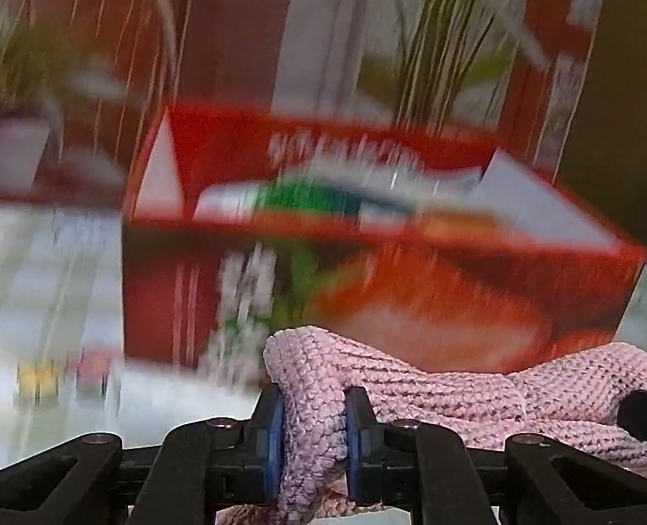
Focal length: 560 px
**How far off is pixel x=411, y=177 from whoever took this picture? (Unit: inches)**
19.5 inches

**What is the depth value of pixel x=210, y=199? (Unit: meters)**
0.430 meters

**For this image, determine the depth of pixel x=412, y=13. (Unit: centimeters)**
59.1 centimeters

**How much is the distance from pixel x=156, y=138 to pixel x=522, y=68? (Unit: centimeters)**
47.6 centimeters

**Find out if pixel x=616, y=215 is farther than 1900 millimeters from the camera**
Nope

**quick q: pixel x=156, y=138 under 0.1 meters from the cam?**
Nope

